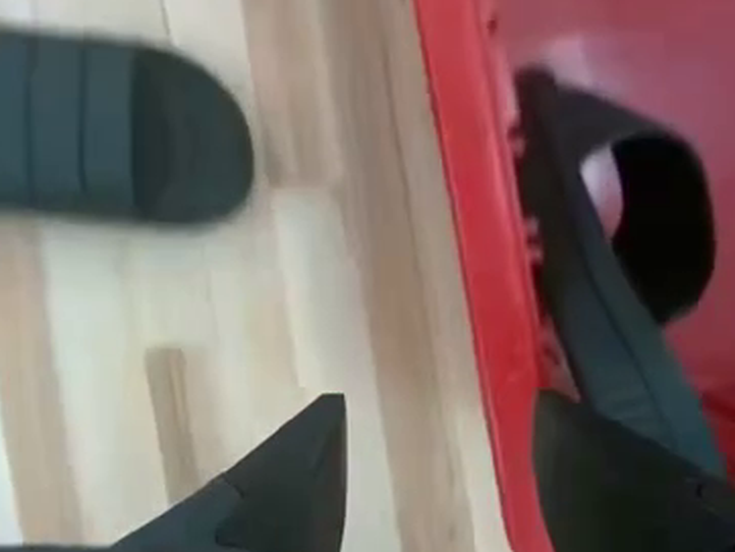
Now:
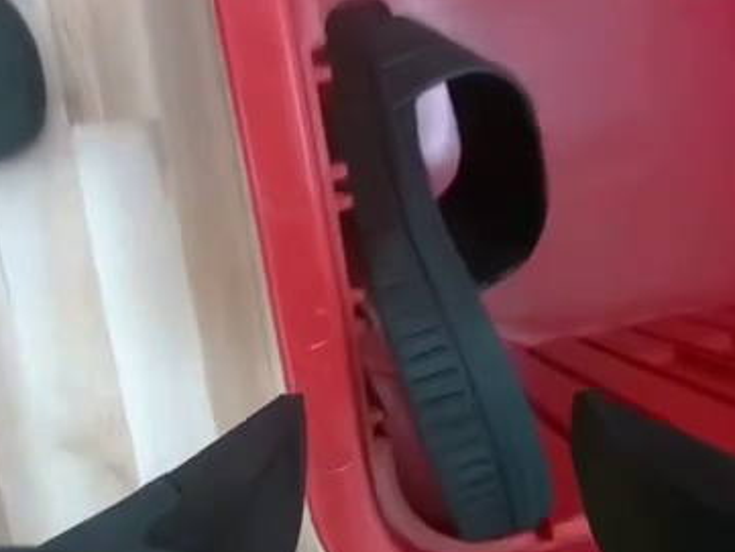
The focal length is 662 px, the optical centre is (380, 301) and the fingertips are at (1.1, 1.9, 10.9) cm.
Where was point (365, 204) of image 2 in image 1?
[550, 254]
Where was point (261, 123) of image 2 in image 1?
[467, 189]
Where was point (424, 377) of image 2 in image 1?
[616, 409]
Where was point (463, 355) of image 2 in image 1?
[650, 388]
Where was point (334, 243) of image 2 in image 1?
[528, 289]
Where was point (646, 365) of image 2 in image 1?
out of view
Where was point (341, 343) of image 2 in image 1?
[534, 377]
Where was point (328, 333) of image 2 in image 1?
[524, 368]
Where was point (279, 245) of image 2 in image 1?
[481, 292]
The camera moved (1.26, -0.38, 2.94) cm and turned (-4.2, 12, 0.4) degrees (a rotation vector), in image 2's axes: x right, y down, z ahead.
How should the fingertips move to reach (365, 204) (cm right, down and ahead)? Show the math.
In image 1: (550, 254)
Lens distortion: small
Corrected for the turn = (550, 254) rotated by (4.2, -12, -0.4) degrees = (408, 206)
Shift in x = 408 - 365 = 43 px
Pixels from centre = 408 - 380 = 28 px
Depth = (focal length * move right - pixels from centre * move ahead) / shift = (662 * 1.26 - 28 * 2.94) / 43 = (834.12 - 82.32) / 43 = 751.8 / 43 = 17.5 cm
Right of the camera = (x - centre x) * depth / focal length = (365 - 380) * 17.5 / 662 = -0.4 cm
Down from the camera = (y - centre y) * depth / focal length = (204 - 301) * 17.5 / 662 = -2.6 cm
Offset = (right, down, depth) - fingertips = (-0.4, -2.6, 17.5) - (1.1, 1.9, 10.9) = (-1.5, -4.5, 6.6) cm
Between the fingers? no
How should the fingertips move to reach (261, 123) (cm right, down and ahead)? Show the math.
In image 1: (467, 189)
Lens distortion: small
Corrected for the turn = (467, 189) rotated by (4.2, -12, -0.4) degrees = (327, 139)
Shift in x = 327 - 261 = 66 px
Pixels from centre = 327 - 380 = -53 px
Depth = (focal length * move right - pixels from centre * move ahead) / shift = (662 * 1.26 - (-53) * 2.94) / 66 = (834.12 - (-155.82)) / 66 = 989.94 / 66 = 15.0 cm
Right of the camera = (x - centre x) * depth / focal length = (261 - 380) * 15.0 / 662 = -2.7 cm
Down from the camera = (y - centre y) * depth / focal length = (123 - 301) * 15.0 / 662 = -4.0 cm
Offset = (right, down, depth) - fingertips = (-2.7, -4.0, 15.0) - (1.1, 1.9, 10.9) = (-3.8, -5.9, 4.1) cm
Between the fingers? no
